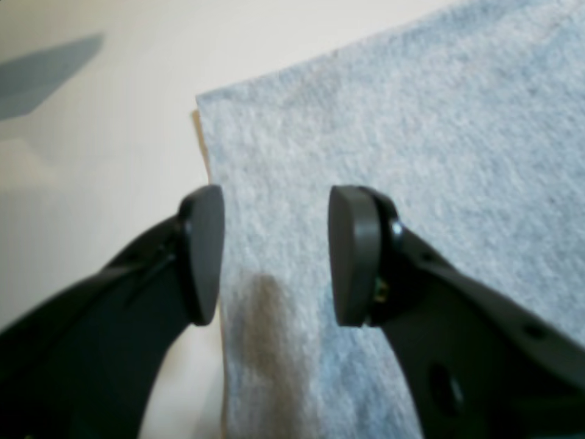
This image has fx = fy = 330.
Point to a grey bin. not in view
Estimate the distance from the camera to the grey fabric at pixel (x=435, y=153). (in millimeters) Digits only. 176
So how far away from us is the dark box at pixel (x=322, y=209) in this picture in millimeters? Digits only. no dark box visible
